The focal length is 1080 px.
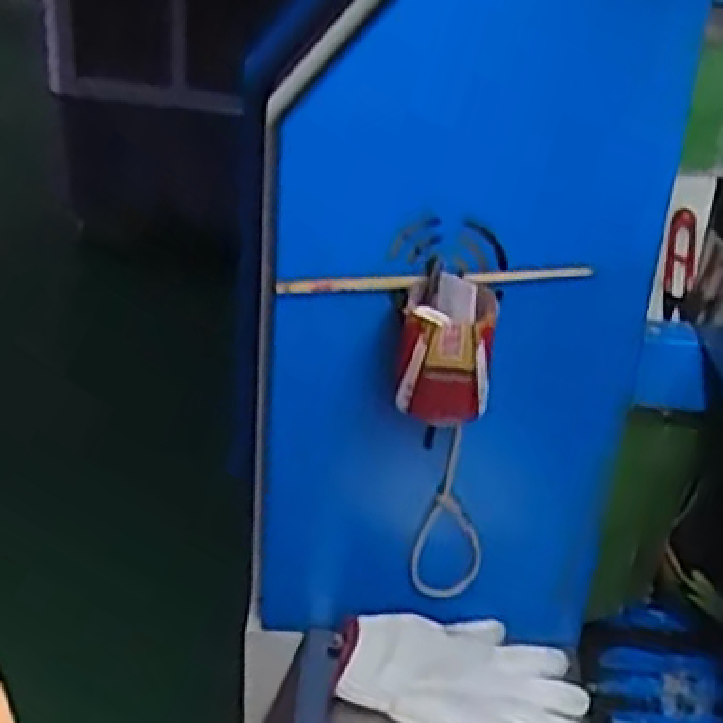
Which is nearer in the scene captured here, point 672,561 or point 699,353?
point 699,353

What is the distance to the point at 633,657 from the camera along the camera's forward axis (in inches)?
37.61

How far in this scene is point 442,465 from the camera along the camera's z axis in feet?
2.806

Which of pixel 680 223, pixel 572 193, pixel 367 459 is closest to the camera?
pixel 680 223

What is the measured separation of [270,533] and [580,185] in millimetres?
411

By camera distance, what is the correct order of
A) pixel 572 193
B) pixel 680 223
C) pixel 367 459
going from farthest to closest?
1. pixel 572 193
2. pixel 367 459
3. pixel 680 223

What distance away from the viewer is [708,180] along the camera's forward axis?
770 mm

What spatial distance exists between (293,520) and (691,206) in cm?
41.6

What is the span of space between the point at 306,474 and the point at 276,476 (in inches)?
1.06

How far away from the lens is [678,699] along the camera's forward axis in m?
0.912

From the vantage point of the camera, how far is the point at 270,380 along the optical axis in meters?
0.870

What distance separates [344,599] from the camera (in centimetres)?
92.6

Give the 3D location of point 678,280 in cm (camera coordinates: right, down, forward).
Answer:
(24.2, -6.2, 81.2)

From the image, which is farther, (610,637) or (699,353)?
(610,637)

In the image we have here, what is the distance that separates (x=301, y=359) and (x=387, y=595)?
0.219 meters

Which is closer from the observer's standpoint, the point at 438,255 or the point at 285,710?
the point at 438,255

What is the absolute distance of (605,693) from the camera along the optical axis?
0.932 metres

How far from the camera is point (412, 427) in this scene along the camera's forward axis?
856 millimetres

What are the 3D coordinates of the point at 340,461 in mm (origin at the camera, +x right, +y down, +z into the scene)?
(-17, 82, 894)

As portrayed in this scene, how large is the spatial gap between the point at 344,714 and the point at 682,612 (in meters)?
0.347

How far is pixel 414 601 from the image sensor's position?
0.905 meters

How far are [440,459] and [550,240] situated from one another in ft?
0.933

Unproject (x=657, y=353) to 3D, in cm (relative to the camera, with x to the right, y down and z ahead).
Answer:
(22.4, -0.6, 80.6)
